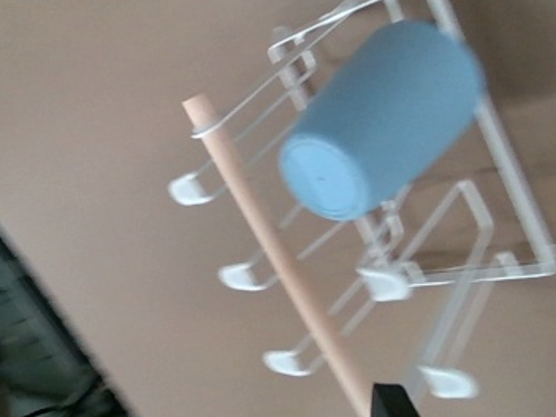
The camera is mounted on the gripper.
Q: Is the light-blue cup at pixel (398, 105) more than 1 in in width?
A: yes
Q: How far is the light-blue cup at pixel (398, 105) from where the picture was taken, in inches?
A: 11.9 in
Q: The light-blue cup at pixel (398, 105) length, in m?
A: 0.124 m
